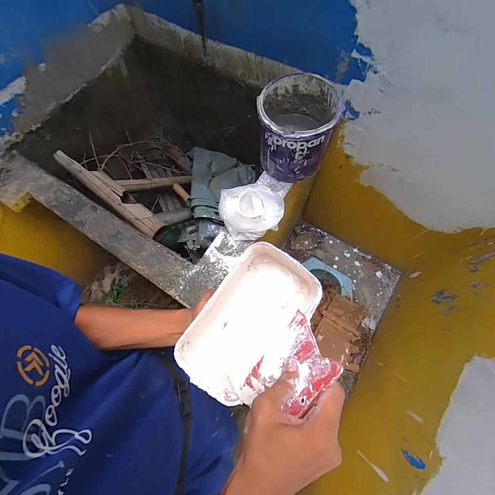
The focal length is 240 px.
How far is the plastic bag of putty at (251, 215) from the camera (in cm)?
62.1
